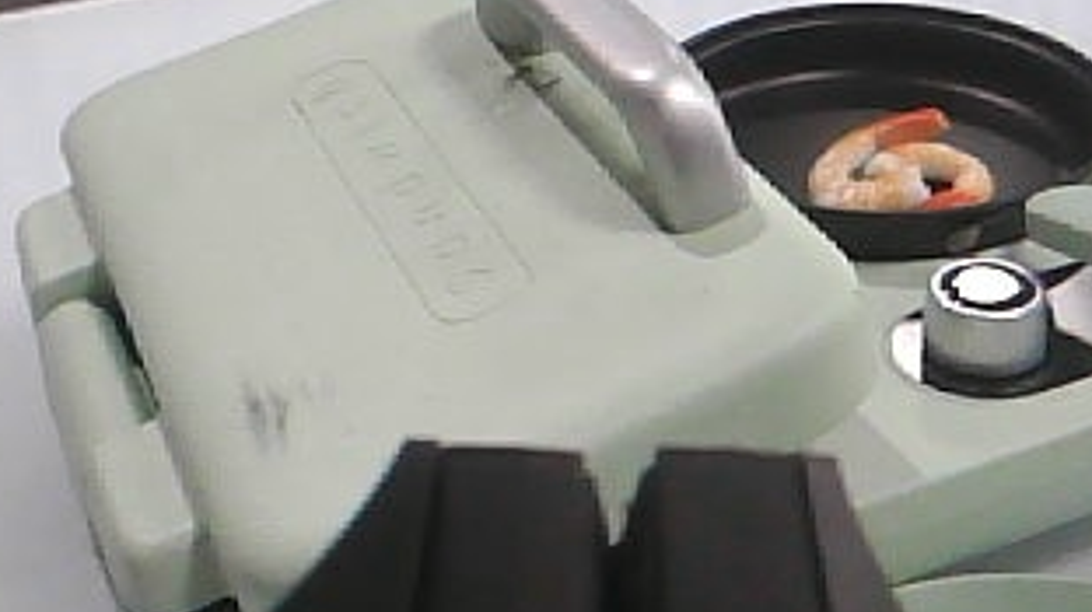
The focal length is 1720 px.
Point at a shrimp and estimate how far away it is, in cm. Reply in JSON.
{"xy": [887, 162], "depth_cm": 57.4}
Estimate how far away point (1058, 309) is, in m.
0.499
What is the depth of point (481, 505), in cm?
10.7
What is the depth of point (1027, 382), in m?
0.472
